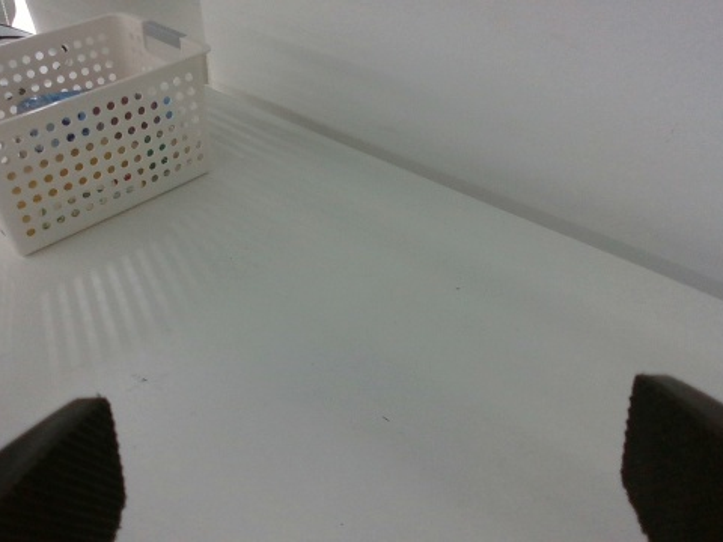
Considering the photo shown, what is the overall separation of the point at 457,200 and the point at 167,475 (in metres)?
0.42

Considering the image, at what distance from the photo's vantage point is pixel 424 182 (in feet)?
2.51

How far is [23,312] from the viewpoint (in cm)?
59.0

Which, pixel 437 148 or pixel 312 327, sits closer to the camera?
pixel 312 327

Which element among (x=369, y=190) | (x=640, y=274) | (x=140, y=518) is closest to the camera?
(x=140, y=518)

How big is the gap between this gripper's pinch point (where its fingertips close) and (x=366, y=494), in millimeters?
350

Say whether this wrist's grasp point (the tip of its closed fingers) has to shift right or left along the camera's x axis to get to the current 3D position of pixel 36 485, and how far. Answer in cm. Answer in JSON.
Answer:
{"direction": "left", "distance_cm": 5.0}

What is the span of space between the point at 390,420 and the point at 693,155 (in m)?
0.37

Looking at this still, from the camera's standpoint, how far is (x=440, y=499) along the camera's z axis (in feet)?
1.47

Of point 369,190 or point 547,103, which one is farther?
point 369,190

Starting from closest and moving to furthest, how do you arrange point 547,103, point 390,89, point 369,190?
point 547,103
point 369,190
point 390,89

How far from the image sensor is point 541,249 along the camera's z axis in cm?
66.5

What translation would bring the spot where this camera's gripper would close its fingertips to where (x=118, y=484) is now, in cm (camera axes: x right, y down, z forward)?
(-4.7, 0.6, 0.3)

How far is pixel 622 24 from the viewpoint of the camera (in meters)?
0.61

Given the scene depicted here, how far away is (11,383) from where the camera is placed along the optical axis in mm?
526

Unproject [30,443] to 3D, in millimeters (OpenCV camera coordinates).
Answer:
(-50, 26, 101)

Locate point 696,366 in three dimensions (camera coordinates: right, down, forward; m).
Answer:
(0.261, 0.075, 0.543)

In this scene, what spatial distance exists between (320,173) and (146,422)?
14.96 inches

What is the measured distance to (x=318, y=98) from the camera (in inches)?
35.17

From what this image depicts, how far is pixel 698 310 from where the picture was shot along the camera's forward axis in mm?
596

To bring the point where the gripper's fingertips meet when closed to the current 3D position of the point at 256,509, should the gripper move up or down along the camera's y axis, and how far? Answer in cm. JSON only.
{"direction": "down", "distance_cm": 12.2}

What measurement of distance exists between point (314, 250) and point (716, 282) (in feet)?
1.27

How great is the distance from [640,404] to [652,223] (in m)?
0.62

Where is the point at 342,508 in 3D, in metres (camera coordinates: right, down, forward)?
(-0.012, 0.154, 0.442)

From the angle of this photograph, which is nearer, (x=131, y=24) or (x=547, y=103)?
(x=547, y=103)

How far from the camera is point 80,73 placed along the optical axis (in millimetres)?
794

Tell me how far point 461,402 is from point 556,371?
0.279 ft
